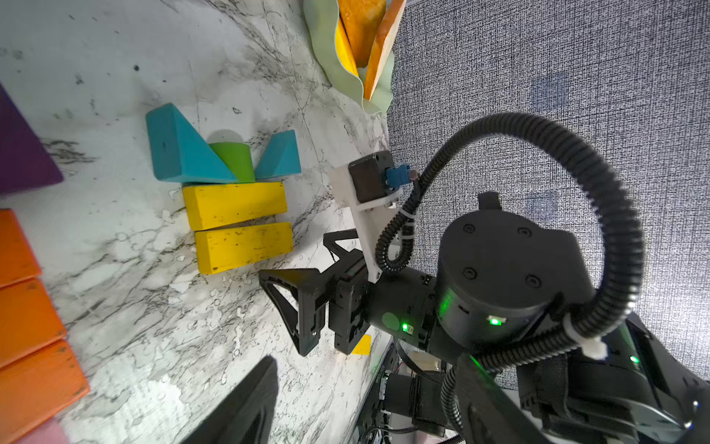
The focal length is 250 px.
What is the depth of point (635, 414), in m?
0.125
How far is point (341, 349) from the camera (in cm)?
19.5
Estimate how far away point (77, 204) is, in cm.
12.7
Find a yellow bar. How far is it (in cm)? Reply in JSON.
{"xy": [218, 205], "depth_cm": 18.2}
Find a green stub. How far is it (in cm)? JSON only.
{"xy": [235, 154], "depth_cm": 19.4}
